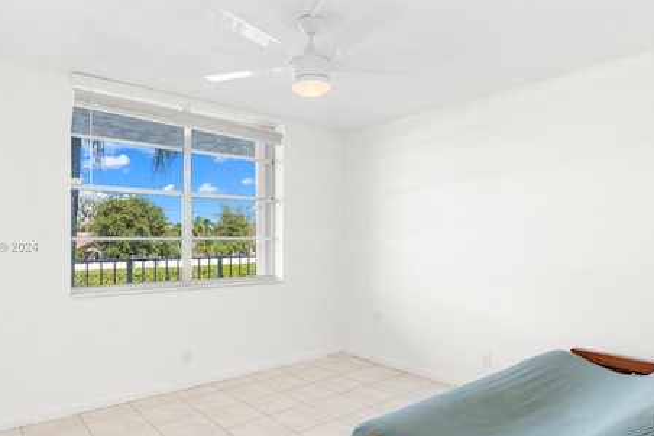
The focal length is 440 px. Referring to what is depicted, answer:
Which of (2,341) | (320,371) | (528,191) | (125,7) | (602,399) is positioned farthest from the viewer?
(320,371)

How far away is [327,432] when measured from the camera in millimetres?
2911

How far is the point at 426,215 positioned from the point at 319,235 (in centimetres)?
122

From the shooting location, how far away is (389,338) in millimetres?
4564

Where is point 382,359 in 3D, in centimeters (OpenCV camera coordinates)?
(59, 151, 461)

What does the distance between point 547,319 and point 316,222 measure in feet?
8.06

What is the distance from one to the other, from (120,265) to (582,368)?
11.3ft

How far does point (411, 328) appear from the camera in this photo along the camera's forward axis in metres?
4.36

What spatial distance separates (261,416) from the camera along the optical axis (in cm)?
317

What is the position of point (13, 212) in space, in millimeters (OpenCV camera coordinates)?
(-2192, -36, 3046)

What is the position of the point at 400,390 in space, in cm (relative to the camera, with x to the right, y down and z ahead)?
(64, 151, 379)

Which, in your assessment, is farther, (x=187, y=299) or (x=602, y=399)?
(x=187, y=299)

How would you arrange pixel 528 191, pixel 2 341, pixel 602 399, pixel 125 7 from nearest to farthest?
pixel 602 399 → pixel 125 7 → pixel 2 341 → pixel 528 191

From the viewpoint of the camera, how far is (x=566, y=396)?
209 cm

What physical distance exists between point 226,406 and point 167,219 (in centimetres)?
172

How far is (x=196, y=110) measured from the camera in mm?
4043

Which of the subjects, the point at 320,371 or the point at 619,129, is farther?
the point at 320,371

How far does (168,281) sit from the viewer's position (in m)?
3.94

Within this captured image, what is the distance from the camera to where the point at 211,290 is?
4.04 meters

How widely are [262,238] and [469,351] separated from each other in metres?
2.29

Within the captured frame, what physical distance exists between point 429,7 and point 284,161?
2.45 meters

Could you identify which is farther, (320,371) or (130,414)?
(320,371)

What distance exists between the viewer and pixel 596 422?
1.66 meters
